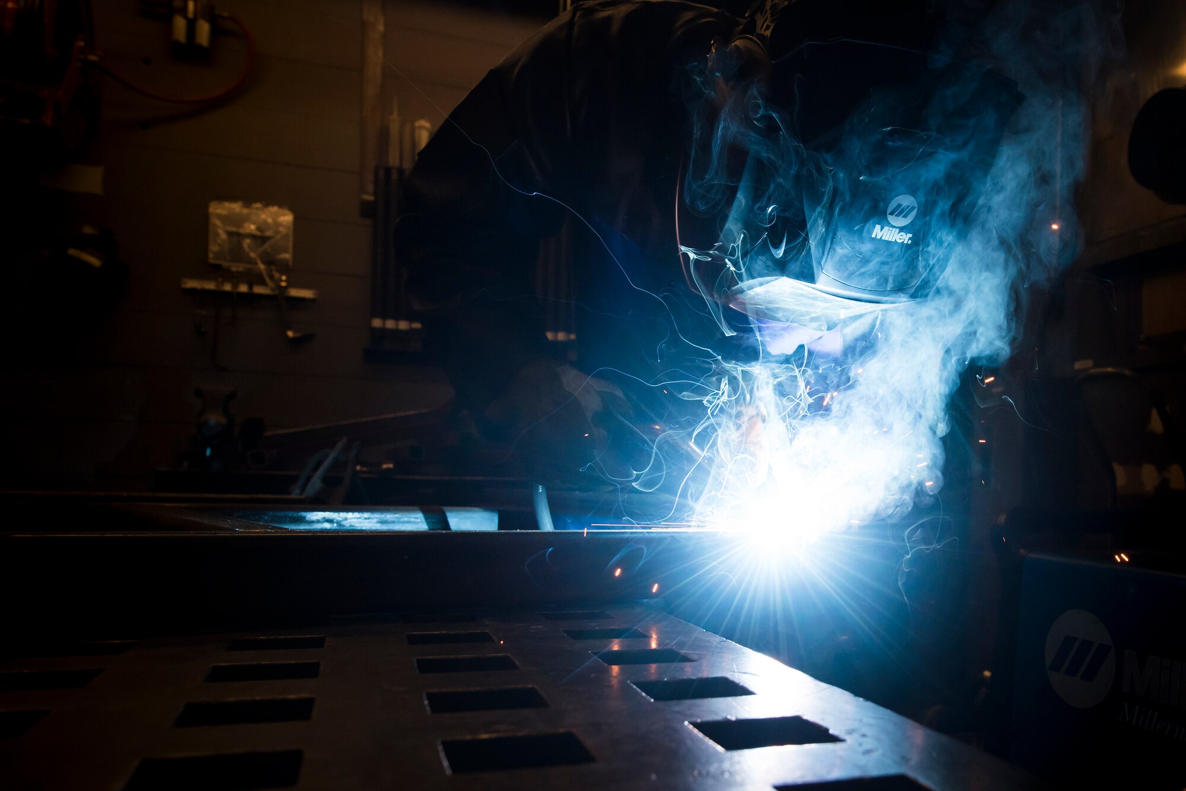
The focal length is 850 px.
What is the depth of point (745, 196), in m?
0.891
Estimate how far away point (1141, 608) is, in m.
0.810
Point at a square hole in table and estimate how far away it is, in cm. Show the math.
Position in the image: (218, 771)
Edges: (128, 780), (299, 766)
Span in the image = sqrt((299 - 128)**2 + (780 - 766)**2) = 172 px
True span ~ 8.4 cm
Distance from the camera = focal length * true span / span in the image = 850 * 8.4 / 172 = 41.5 cm
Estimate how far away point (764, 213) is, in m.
0.868
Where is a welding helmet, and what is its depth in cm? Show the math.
Position in the image: (864, 182)
Edges: (762, 317), (952, 61)
Span in the image = sqrt((952 - 762)**2 + (317 - 61)**2) = 319 px
True span ~ 31.7 cm
Distance from the camera = focal length * true span / span in the image = 850 * 31.7 / 319 = 84.5 cm
